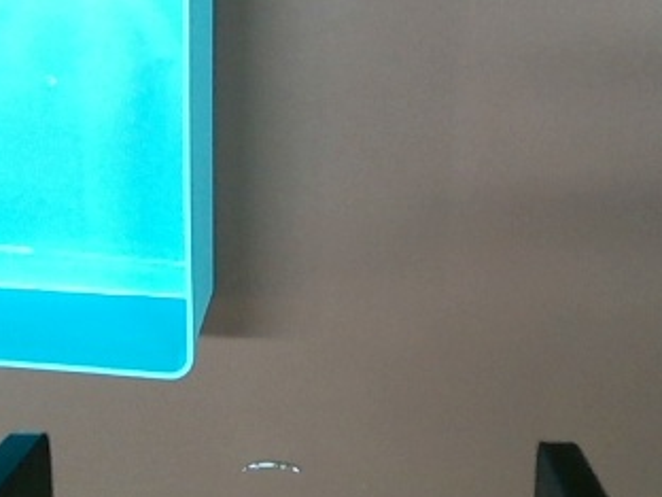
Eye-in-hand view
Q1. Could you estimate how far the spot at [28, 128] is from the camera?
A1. 566 millimeters.

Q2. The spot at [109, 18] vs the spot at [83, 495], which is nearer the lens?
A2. The spot at [109, 18].

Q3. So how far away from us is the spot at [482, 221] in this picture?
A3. 562 millimeters.

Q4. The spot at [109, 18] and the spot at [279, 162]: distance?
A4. 148 millimeters.

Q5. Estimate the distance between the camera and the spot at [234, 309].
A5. 596 millimeters.

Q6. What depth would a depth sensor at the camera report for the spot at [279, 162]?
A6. 559 millimeters.

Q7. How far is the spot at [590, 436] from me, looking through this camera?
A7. 608 millimeters.

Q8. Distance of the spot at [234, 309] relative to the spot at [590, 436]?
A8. 275 millimeters.

